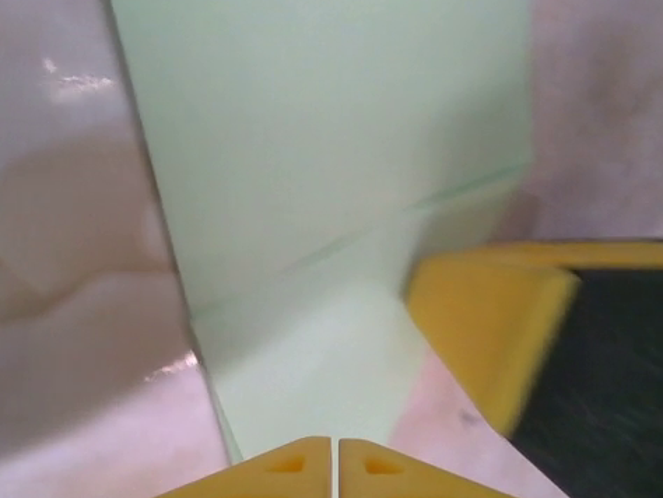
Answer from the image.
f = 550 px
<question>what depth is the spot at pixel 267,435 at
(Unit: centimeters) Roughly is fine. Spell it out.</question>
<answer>twelve centimetres</answer>
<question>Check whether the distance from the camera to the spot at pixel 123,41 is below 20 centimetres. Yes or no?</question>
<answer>yes</answer>
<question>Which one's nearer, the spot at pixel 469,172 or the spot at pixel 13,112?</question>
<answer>the spot at pixel 13,112</answer>
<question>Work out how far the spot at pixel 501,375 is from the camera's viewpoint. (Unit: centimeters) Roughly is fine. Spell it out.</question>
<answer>ten centimetres</answer>
